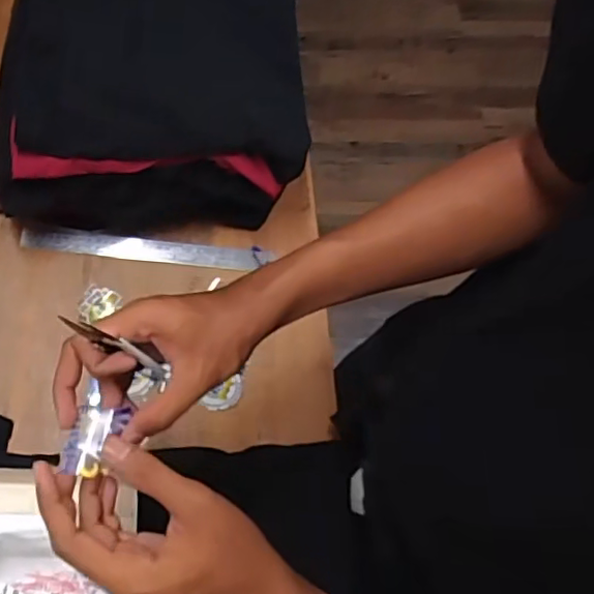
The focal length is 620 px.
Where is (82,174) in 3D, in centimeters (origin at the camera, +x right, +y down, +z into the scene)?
(-23.8, -13.7, 64.5)

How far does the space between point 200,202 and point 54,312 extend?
0.23 m

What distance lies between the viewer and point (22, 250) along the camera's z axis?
28.98 inches

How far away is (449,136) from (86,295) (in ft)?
4.68

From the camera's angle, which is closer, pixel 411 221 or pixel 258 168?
pixel 411 221

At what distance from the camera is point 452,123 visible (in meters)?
1.91

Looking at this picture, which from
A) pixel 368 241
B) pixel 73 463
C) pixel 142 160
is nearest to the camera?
pixel 73 463

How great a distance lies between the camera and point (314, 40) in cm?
191.2

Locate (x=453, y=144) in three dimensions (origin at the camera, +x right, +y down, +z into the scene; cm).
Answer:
(41.9, -44.3, 188.1)

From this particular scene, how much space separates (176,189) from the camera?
0.70 m

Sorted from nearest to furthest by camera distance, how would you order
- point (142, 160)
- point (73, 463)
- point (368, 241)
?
point (73, 463)
point (368, 241)
point (142, 160)

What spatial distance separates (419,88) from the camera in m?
1.94

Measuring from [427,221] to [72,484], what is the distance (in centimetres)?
29.9

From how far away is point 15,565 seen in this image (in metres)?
0.48

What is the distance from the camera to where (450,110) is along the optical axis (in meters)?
1.93

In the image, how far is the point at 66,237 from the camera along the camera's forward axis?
29.73 inches

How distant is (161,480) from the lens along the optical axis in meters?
0.37

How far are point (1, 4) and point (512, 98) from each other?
1.55 meters

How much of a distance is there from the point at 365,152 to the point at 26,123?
131.6cm

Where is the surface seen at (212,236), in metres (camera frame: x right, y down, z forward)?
(-0.113, -0.081, 0.797)

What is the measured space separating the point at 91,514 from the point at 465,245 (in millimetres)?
315

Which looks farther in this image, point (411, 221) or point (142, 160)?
point (142, 160)
